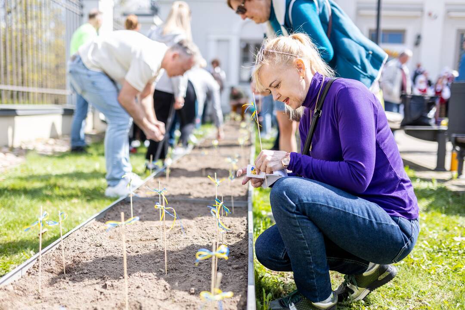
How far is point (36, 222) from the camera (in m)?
1.887
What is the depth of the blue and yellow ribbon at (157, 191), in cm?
227.3
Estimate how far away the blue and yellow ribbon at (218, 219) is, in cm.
201.2
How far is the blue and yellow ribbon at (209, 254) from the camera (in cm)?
155.5
